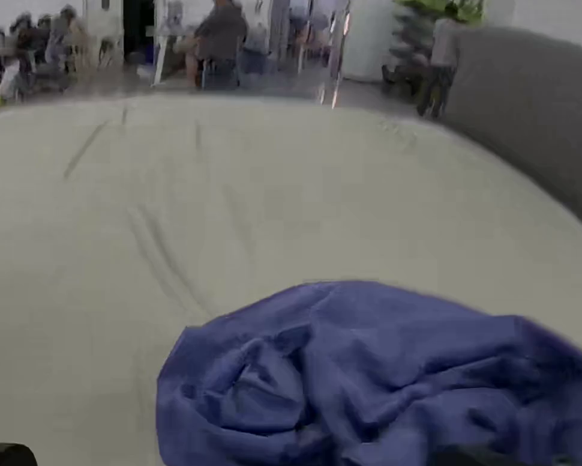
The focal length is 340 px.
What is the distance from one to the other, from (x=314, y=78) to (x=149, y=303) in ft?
23.216

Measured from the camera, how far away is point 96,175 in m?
0.483

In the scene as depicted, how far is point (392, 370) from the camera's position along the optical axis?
20.0cm

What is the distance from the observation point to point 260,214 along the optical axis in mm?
451

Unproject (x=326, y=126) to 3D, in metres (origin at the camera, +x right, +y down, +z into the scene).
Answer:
(0.104, -0.298, 0.938)

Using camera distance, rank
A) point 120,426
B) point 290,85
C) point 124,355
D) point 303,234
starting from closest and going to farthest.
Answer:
point 120,426, point 124,355, point 303,234, point 290,85

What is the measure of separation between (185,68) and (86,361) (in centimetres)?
451.2

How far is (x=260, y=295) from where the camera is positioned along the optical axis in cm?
32.1

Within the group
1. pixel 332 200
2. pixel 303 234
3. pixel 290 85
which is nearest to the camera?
pixel 303 234

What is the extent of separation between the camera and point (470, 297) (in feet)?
1.264

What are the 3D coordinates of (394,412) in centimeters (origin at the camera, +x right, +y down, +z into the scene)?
(6.5, 10.2, 17.8)

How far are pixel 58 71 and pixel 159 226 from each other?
4.636 metres

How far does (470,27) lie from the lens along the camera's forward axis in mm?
1168

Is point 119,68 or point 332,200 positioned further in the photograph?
point 119,68

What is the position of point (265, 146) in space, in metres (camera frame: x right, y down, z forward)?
(-0.049, -0.180, 0.696)

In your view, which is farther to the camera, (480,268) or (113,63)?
(113,63)

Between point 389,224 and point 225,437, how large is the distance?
0.400 metres

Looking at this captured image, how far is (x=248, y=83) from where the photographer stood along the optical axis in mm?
4824

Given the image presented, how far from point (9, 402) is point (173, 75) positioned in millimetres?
4529

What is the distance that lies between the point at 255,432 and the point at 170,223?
0.289 meters

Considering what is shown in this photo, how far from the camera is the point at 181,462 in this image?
16.6 centimetres

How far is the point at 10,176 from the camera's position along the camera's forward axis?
451 millimetres
